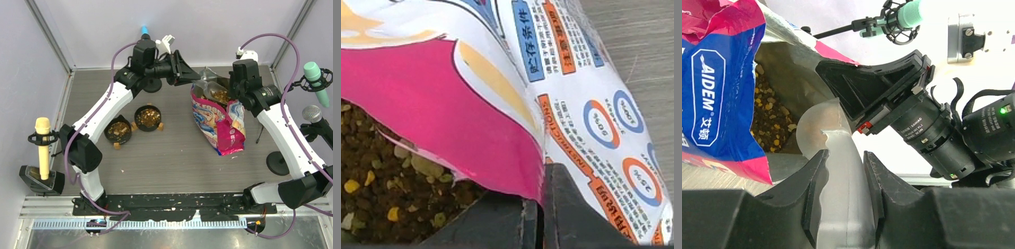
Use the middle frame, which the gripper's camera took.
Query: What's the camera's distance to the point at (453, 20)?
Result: Close to 127mm.
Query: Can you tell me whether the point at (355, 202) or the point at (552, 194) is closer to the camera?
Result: The point at (552, 194) is nearer the lens.
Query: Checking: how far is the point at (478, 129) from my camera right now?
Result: 108mm from the camera.
